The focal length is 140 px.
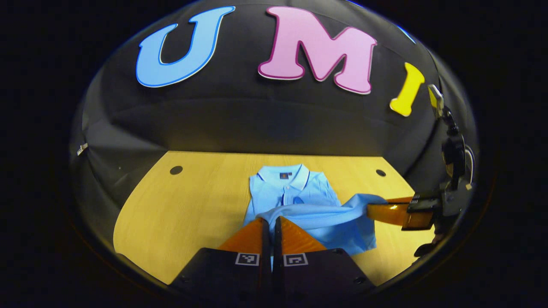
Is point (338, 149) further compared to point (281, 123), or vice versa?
point (338, 149)

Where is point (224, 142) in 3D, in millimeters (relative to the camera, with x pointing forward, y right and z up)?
(473, -176, 60)

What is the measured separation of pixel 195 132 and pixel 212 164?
0.476 feet

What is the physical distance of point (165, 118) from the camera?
34.1 cm

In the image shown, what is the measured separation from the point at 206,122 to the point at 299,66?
33.0 cm

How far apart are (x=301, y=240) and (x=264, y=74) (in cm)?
36.2

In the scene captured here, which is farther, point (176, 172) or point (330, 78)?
point (176, 172)

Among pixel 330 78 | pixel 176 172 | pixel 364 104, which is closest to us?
pixel 330 78

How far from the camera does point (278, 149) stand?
19.99 inches

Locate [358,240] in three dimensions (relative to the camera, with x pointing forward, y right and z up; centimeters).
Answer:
(14.8, 13.7, -15.1)

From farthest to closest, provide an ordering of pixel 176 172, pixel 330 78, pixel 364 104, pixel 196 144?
pixel 196 144
pixel 176 172
pixel 364 104
pixel 330 78

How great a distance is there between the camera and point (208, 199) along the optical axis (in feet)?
1.077

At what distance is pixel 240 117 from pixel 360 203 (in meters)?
0.380

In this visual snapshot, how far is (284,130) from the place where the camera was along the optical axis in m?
0.431

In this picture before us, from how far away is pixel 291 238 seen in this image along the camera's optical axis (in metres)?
0.092

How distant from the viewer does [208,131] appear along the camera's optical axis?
16.53 inches

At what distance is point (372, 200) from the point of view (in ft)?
0.501

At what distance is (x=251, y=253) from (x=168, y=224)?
327 millimetres

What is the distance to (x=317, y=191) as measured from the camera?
1.217ft

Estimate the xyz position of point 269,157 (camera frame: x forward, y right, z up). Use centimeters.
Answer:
(52.4, -1.3, -0.2)

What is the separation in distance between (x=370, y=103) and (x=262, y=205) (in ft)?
1.612

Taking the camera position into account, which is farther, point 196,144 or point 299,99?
point 196,144

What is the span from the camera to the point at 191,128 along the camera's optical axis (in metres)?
0.399
